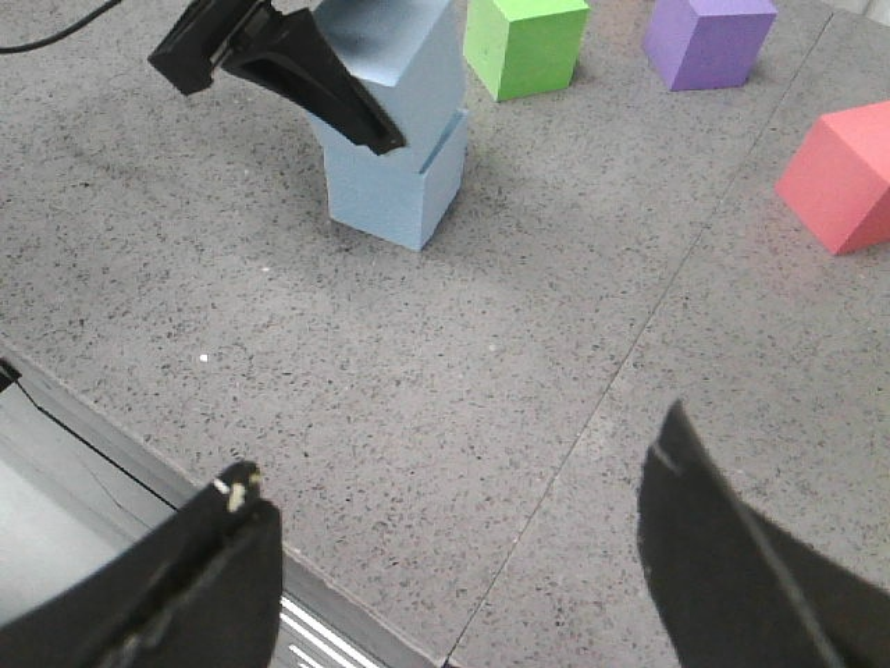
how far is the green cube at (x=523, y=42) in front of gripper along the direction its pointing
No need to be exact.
It's 39 cm.
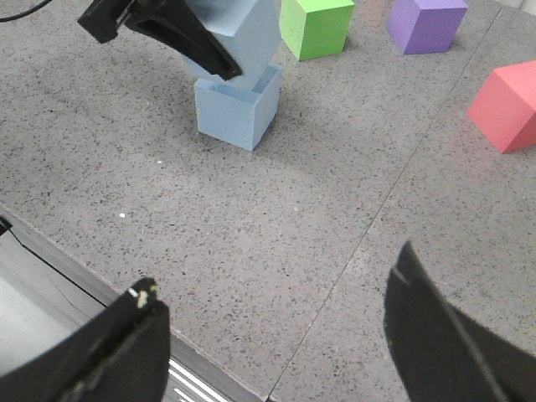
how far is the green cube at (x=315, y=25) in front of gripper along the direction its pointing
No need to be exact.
It's 39 cm.
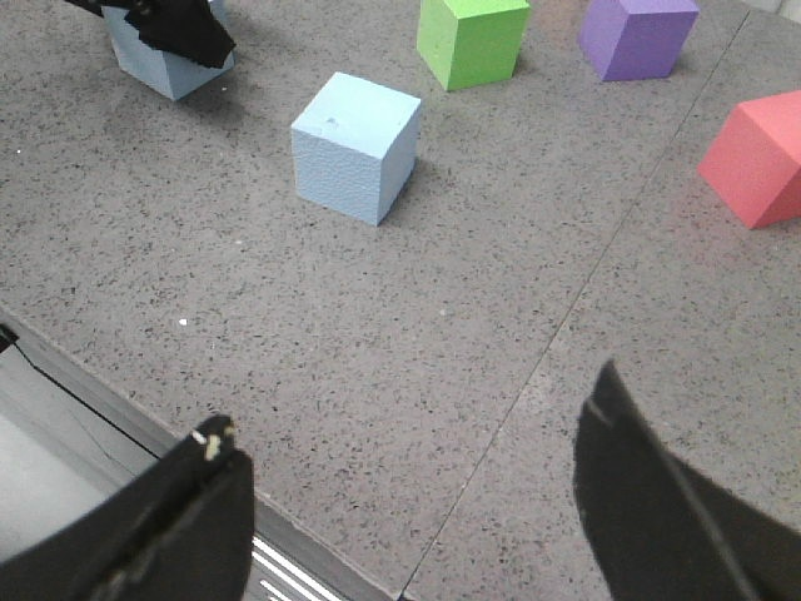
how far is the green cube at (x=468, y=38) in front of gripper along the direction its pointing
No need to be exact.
It's 39 cm.
